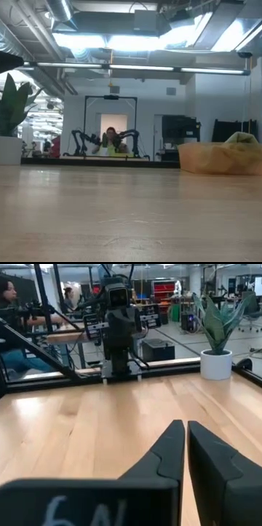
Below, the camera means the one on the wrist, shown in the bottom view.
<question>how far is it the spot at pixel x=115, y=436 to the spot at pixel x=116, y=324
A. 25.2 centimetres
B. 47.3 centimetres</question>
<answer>A</answer>
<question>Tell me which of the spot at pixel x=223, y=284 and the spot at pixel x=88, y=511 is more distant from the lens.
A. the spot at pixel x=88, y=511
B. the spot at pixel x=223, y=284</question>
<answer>B</answer>
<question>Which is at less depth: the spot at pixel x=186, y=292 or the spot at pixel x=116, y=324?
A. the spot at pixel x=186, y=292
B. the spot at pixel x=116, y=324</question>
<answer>B</answer>
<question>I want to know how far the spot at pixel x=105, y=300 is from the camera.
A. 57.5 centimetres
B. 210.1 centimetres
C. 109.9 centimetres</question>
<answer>A</answer>
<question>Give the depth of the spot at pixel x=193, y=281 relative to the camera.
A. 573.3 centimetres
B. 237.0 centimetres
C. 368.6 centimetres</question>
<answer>C</answer>
